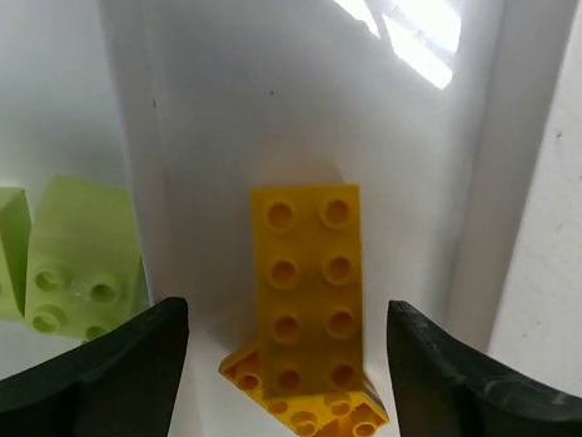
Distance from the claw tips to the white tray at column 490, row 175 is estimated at 3.1 in.
